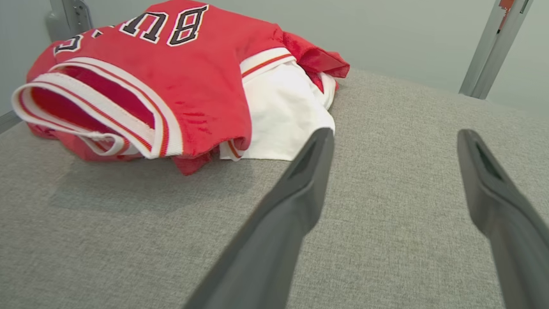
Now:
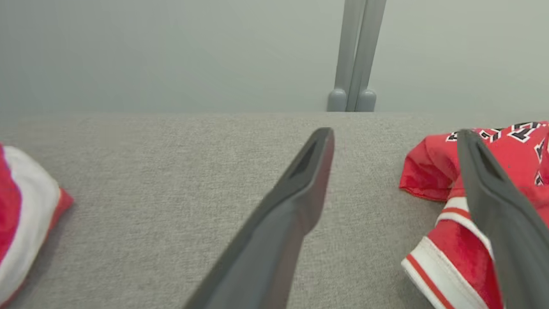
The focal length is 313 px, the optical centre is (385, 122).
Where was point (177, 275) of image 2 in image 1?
[395, 136]
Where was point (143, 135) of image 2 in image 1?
[360, 75]
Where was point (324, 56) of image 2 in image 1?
[459, 64]
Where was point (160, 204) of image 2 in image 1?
[380, 106]
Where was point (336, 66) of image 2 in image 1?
[466, 74]
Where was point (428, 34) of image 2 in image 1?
out of view
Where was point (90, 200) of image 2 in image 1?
[344, 94]
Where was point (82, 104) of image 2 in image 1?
hidden
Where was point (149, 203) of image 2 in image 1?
[374, 104]
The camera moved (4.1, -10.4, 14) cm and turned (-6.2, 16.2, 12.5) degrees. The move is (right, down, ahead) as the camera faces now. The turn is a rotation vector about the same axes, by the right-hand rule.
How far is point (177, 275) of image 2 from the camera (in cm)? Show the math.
In image 1: (395, 136)
Lens distortion: too large to triangulate
Estimated depth ≈ 18.1 cm
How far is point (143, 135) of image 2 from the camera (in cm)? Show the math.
In image 1: (360, 75)
Lens distortion: too large to triangulate
Estimated depth ≈ 27.8 cm
